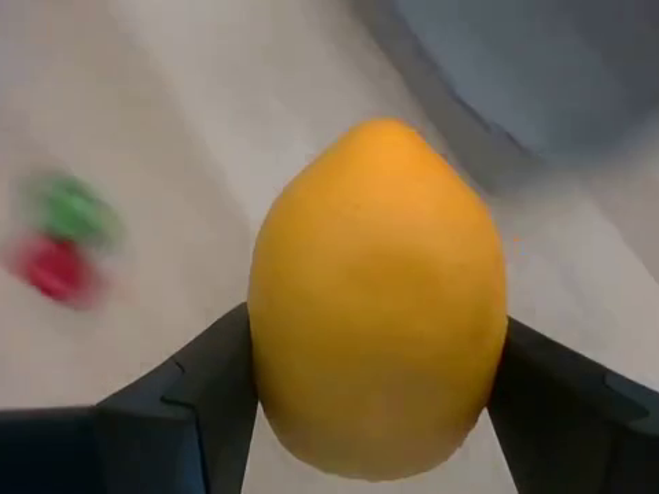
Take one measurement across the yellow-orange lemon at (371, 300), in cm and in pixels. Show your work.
Physical size ≈ 4.8 cm
Opposite edges: (247, 305), (505, 295)
Apparent size = √((505 - 247)² + (305 - 295)²) = 258 px
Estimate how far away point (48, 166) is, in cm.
24.4
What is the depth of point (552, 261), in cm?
20.1
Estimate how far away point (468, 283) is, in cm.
7.5
